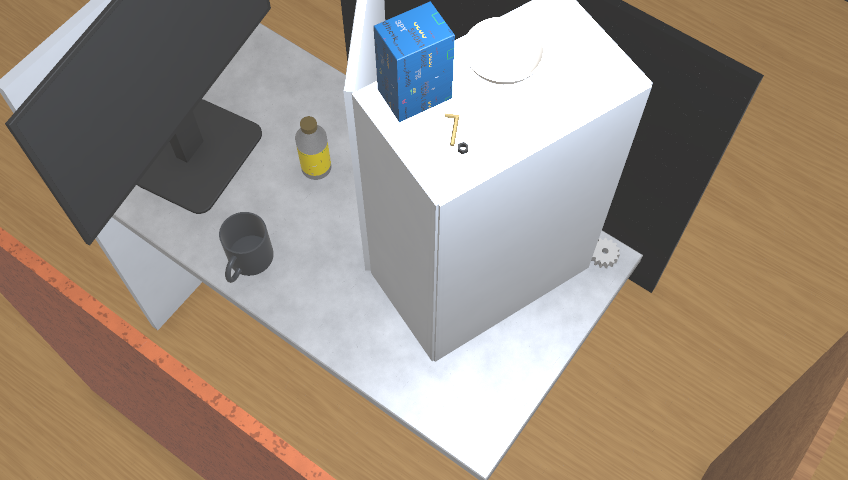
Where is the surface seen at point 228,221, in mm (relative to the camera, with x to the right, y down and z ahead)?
(-342, -32, 1693)

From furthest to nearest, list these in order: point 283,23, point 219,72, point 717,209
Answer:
point 283,23, point 717,209, point 219,72

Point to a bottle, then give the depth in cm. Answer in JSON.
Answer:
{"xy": [313, 149], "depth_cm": 173.5}

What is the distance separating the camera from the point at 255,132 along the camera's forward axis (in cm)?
186.3

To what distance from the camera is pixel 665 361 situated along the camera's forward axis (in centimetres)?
242.3

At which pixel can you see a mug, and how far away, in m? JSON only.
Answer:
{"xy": [245, 239], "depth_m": 1.763}

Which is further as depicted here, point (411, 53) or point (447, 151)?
point (447, 151)

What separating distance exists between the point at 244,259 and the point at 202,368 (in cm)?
82.7

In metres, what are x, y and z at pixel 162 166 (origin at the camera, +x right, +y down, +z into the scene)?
(-0.493, -0.139, 1.828)

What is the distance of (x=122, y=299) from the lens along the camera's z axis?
98.38 inches

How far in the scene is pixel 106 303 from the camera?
2.49 meters

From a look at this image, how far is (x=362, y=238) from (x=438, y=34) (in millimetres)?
556

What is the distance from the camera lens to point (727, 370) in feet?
7.91

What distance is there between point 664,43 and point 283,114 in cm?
73.5

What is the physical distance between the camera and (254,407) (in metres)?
2.37

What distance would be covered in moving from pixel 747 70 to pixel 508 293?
0.60 metres

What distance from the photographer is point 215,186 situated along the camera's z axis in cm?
180.8

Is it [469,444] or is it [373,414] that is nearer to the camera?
[469,444]

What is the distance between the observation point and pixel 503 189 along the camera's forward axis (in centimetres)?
124.7
